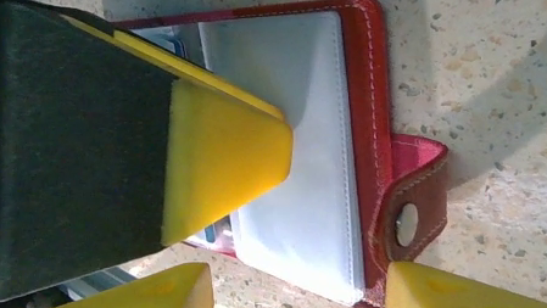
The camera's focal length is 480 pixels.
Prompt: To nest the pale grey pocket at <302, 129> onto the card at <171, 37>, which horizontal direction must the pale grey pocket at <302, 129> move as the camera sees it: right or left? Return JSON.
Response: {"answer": "left"}

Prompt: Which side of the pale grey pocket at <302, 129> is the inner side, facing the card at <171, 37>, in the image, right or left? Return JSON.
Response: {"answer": "left"}

